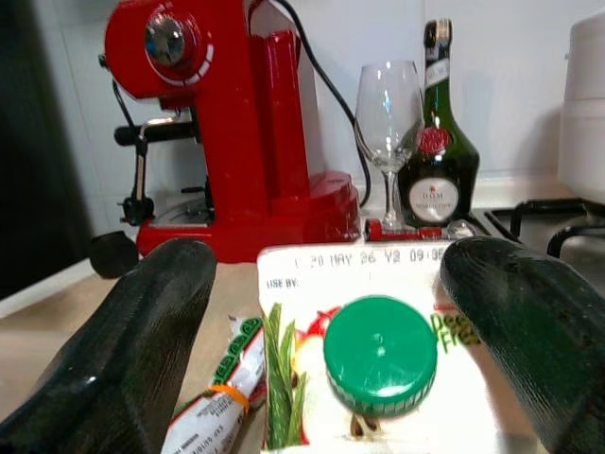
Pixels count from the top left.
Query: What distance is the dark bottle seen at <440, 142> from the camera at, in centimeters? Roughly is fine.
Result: 43 centimeters
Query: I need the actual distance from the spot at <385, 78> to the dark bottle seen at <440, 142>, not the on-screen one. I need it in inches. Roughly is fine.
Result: 4 inches
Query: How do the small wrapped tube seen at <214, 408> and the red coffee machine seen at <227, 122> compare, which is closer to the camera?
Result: The small wrapped tube
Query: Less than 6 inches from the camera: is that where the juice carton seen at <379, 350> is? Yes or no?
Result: Yes
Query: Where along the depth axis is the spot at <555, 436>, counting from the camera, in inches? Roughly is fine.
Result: 3 inches
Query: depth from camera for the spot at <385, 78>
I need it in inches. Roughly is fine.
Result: 16 inches
